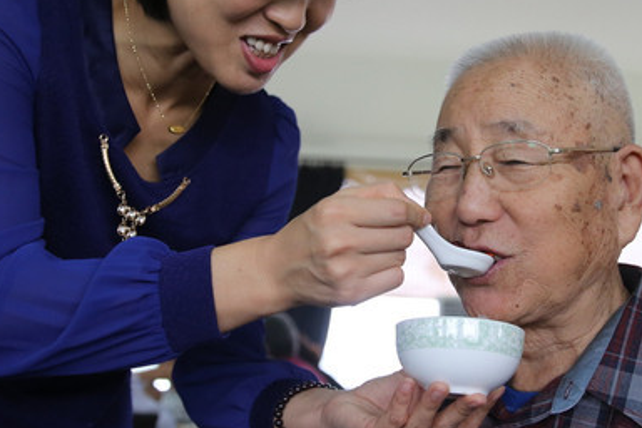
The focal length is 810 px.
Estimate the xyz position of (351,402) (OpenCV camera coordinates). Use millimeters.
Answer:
(54, 309, 1356)

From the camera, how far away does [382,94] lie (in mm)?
7392

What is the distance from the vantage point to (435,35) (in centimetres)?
667

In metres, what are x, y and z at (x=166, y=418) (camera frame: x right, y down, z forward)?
(-0.83, 1.11, 4.60)

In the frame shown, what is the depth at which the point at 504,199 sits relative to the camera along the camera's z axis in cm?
143

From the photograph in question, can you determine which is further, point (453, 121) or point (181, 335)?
point (453, 121)

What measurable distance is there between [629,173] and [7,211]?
41.7 inches

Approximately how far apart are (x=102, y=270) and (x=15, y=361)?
16 cm

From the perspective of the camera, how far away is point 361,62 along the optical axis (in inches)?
290

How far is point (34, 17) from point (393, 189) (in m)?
0.65

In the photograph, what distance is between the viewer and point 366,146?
300 inches

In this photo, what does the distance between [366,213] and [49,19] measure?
65 cm

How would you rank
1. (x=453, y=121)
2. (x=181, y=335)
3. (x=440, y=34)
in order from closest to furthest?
(x=181, y=335), (x=453, y=121), (x=440, y=34)

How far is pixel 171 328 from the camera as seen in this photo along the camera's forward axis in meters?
1.02

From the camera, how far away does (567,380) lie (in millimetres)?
1368

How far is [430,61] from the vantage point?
728 cm

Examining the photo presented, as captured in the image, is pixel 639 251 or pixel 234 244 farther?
pixel 639 251

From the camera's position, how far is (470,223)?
1.45 m

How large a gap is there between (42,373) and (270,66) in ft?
1.74

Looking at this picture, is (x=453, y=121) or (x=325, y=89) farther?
(x=325, y=89)

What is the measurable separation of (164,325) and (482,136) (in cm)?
72

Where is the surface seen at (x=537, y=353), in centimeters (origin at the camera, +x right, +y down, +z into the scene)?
(40, 26, 150)

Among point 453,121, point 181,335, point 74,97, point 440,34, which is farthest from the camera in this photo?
point 440,34
